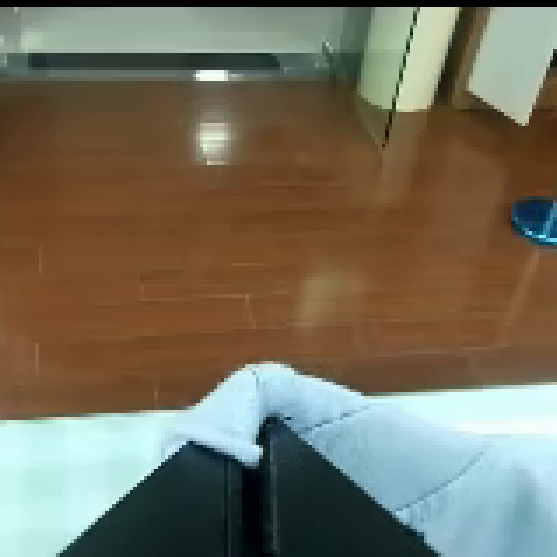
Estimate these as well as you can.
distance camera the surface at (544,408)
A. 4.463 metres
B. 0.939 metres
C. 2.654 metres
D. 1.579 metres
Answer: B. 0.939 metres
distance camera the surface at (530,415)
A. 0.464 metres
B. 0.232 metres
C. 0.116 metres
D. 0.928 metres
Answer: D. 0.928 metres
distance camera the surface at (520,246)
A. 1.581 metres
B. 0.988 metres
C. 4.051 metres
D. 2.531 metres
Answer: A. 1.581 metres
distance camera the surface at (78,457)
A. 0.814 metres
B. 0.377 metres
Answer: A. 0.814 metres
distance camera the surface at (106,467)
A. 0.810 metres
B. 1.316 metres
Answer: A. 0.810 metres
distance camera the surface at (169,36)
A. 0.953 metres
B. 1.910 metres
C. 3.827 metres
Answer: B. 1.910 metres
